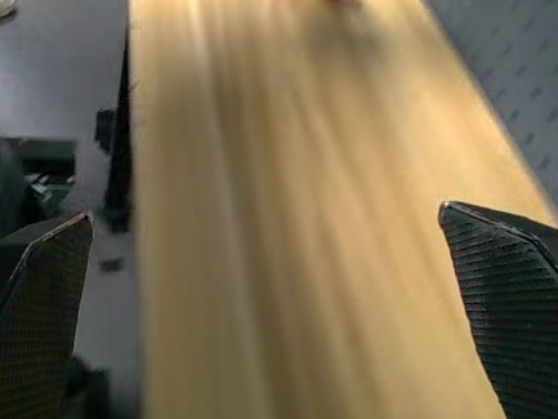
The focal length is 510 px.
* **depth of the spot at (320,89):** 37.3cm
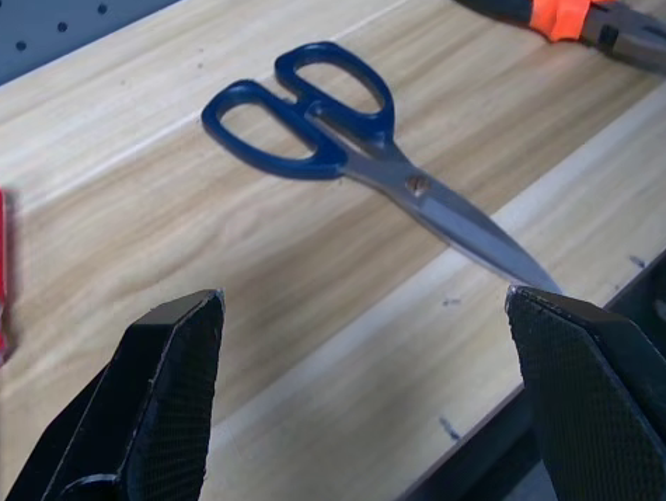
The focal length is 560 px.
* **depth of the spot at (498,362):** 19.0cm
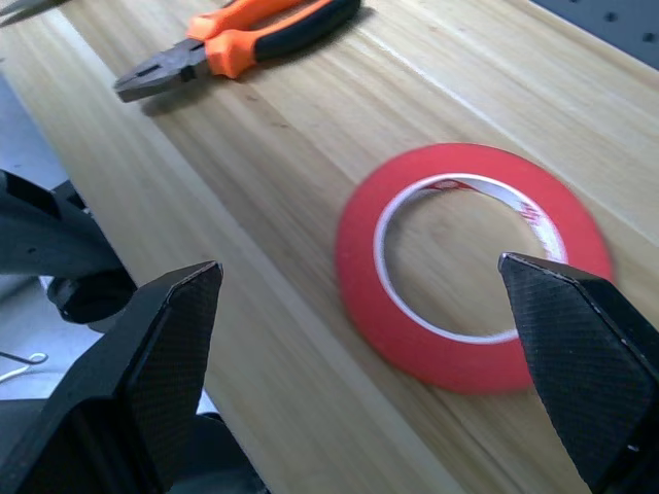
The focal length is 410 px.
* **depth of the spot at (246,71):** 24.7cm
